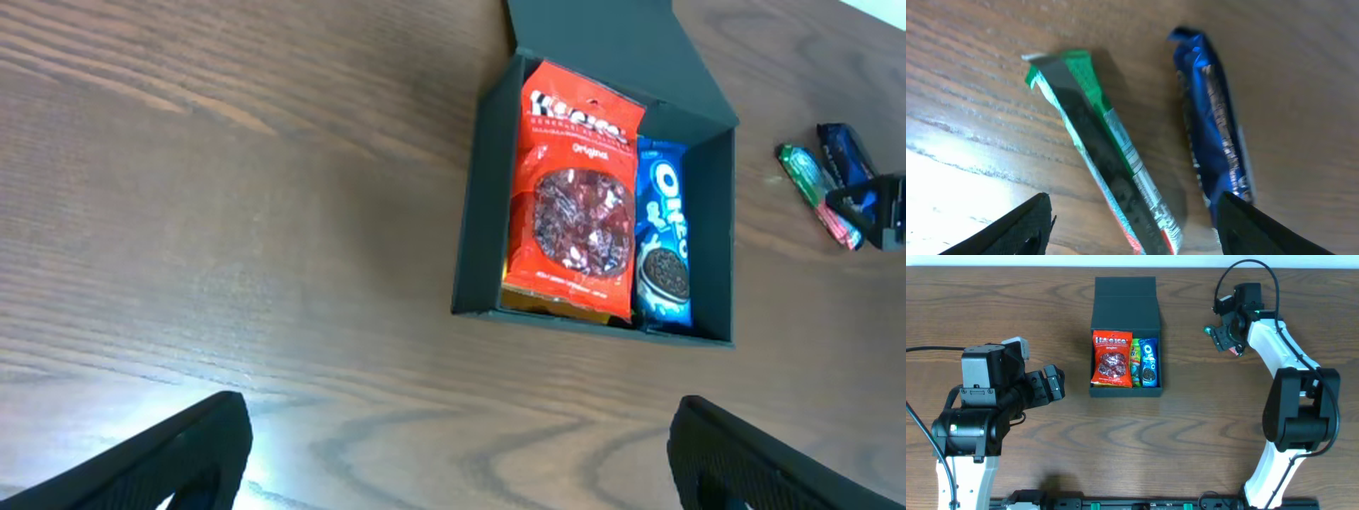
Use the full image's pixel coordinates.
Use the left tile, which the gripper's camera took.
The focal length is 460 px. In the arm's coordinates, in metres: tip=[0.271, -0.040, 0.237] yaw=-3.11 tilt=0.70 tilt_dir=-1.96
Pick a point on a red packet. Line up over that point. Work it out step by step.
Red packet: at (577, 192)
Going straight down, the gripper lands at: (339, 359)
Gap right in the image: about 0.144 m
Gap up in the image: about 0.114 m
Image right, in the arm's axes = (cos(yaw), sin(yaw)) = (cos(-3.11), sin(-3.11)) = (-1.000, -0.032)
Image up, in the arm's axes = (-sin(yaw), cos(yaw)) = (0.032, -1.000)
Move = gap right * image right + gap up * image up = 0.144 * (-1.000, -0.032) + 0.114 * (0.032, -1.000) = (-0.140, -0.119) m
Goal = tip + move = (0.271, -0.040) + (-0.140, -0.119) = (0.131, -0.159) m
Distance to move = sqrt((-0.140)^2 + (-0.119)^2) = 0.184 m
Lined up to begin with (within 0.02 m)? 0.184 >= 0.02, so no
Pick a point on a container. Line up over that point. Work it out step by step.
Container: at (479, 213)
Going straight down, the gripper lands at: (339, 359)
Gap right in the image: about 0.093 m
Gap up in the image: about 0.107 m
Image right, in the arm's axes = (cos(yaw), sin(yaw)) = (cos(-3.11), sin(-3.11)) = (-1.000, -0.032)
Image up, in the arm's axes = (-sin(yaw), cos(yaw)) = (0.032, -1.000)
Move = gap right * image right + gap up * image up = 0.093 * (-1.000, -0.032) + 0.107 * (0.032, -1.000) = (-0.090, -0.110) m
Goal = tip + move = (0.271, -0.040) + (-0.090, -0.110) = (0.181, -0.150) m
Distance to move = sqrt((-0.090)^2 + (-0.110)^2) = 0.142 m
Lined up to begin with (within 0.02 m)? 0.142 >= 0.02, so no
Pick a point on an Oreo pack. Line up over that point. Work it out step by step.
Oreo pack: at (663, 243)
Going straight down, the gripper lands at: (339, 359)
Gap right in the image: about 0.247 m
Gap up in the image: about 0.091 m
Image right, in the arm's axes = (cos(yaw), sin(yaw)) = (cos(-3.11), sin(-3.11)) = (-1.000, -0.032)
Image up, in the arm's axes = (-sin(yaw), cos(yaw)) = (0.032, -1.000)
Move = gap right * image right + gap up * image up = 0.247 * (-1.000, -0.032) + 0.091 * (0.032, -1.000) = (-0.244, -0.099) m
Goal = tip + move = (0.271, -0.040) + (-0.244, -0.099) = (0.027, -0.139) m
Distance to move = sqrt((-0.244)^2 + (-0.099)^2) = 0.263 m
Lined up to begin with (within 0.02 m)? 0.263 >= 0.02, so no
